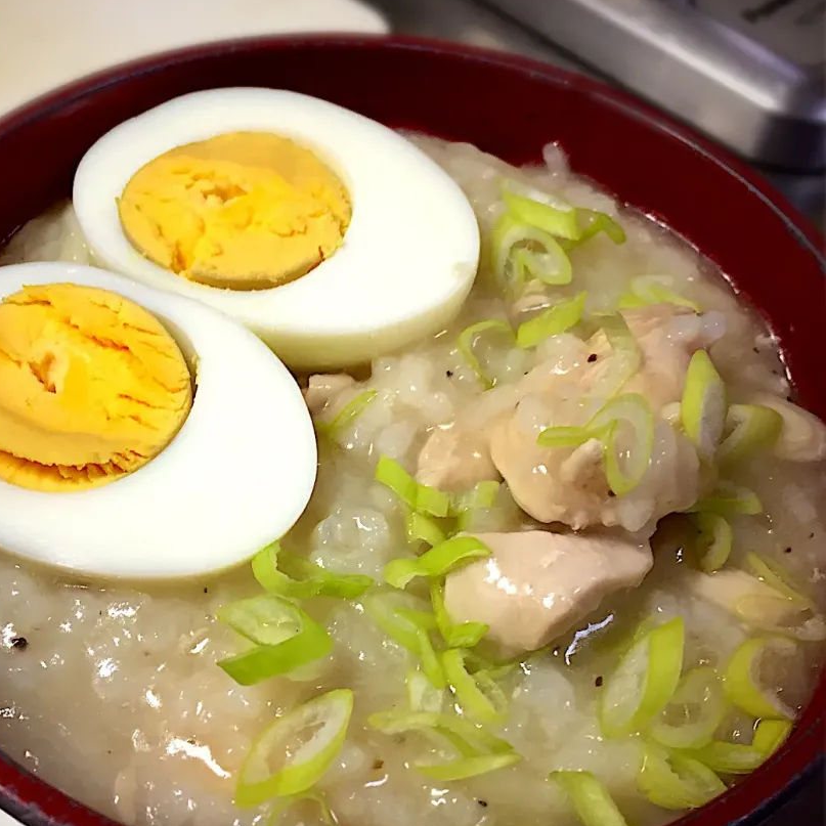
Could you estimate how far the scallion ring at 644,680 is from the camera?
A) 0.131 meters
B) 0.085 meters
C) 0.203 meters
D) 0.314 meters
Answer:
C
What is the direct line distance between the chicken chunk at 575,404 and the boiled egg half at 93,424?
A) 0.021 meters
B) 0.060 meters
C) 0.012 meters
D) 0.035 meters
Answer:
B
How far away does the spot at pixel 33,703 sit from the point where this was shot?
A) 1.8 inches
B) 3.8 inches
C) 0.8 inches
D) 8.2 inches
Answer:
D
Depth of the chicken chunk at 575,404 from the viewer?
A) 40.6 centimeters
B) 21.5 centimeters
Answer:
B
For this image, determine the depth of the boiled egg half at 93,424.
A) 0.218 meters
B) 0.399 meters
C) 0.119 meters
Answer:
A
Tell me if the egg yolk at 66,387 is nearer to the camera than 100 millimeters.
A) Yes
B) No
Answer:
B
